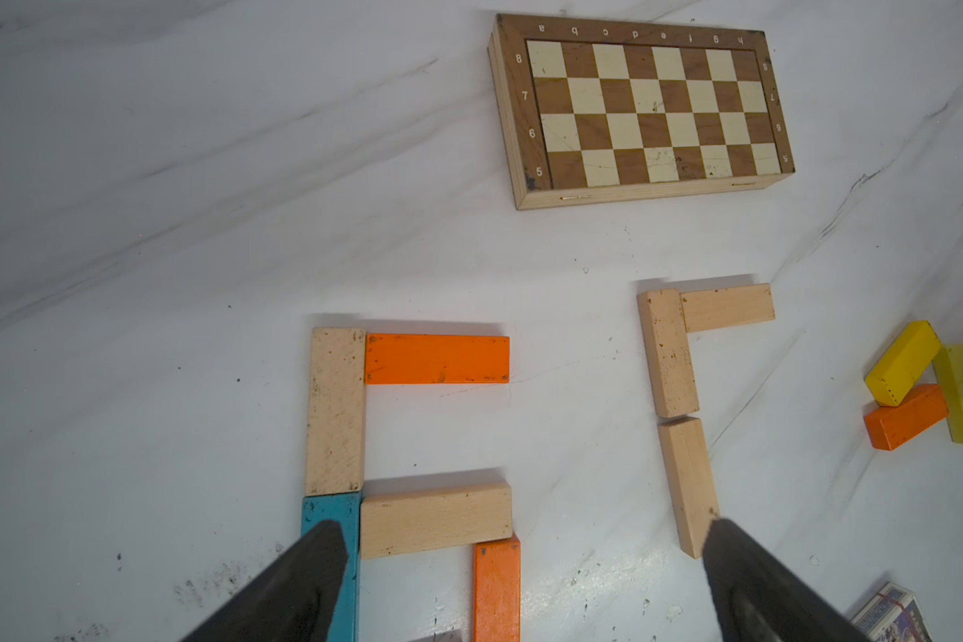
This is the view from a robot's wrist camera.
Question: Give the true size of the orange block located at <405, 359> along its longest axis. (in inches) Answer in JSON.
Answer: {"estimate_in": 3.5}

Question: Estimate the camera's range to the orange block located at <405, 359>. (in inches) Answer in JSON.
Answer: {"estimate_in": 9.2}

